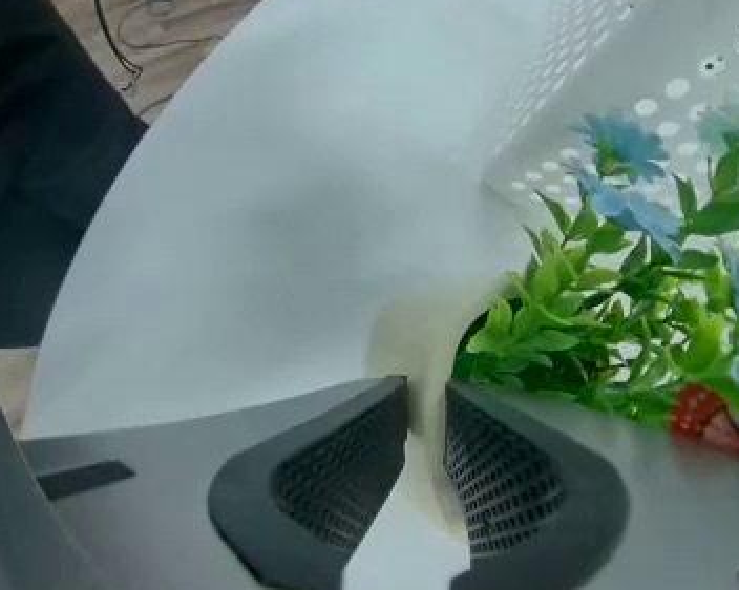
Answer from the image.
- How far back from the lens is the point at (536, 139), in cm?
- 14 cm
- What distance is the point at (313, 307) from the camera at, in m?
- 0.17 m
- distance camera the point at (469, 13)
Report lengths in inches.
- 8 in
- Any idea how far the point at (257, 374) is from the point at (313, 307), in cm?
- 5 cm
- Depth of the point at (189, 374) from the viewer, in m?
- 0.16 m
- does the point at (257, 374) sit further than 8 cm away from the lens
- yes
